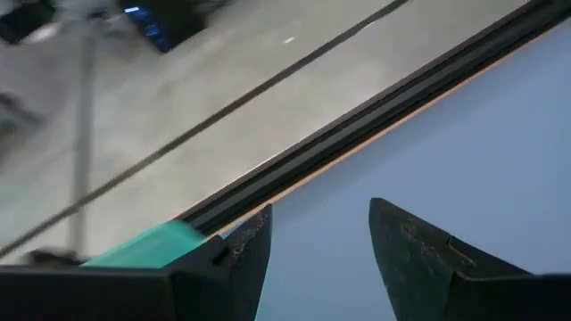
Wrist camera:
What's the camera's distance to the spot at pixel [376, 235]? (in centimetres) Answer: 9.8
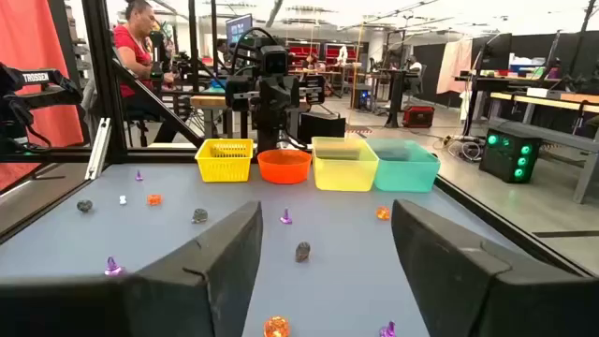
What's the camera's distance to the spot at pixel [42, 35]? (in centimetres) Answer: 279.6
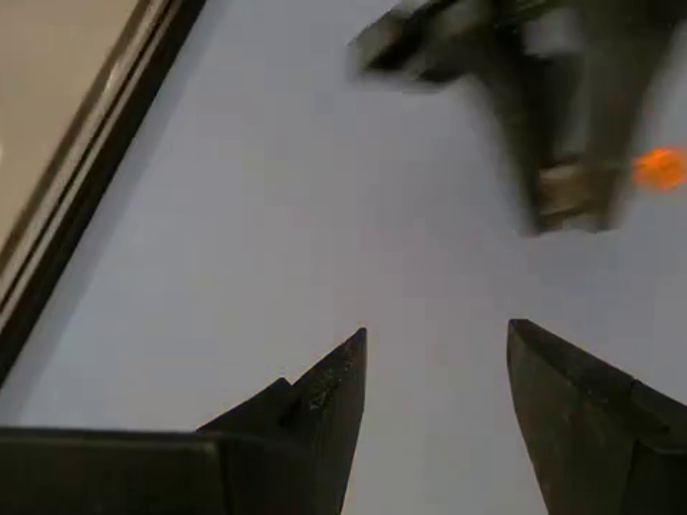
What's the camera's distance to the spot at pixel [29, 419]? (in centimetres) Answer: 30.2
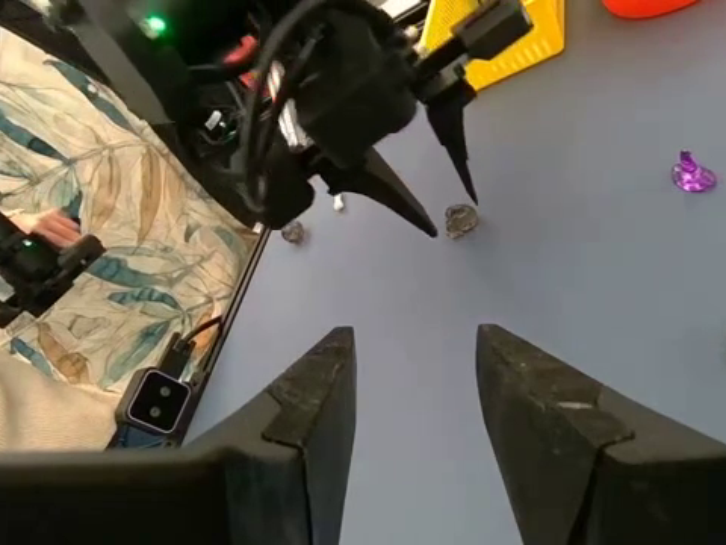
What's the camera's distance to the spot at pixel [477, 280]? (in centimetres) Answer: 30.8
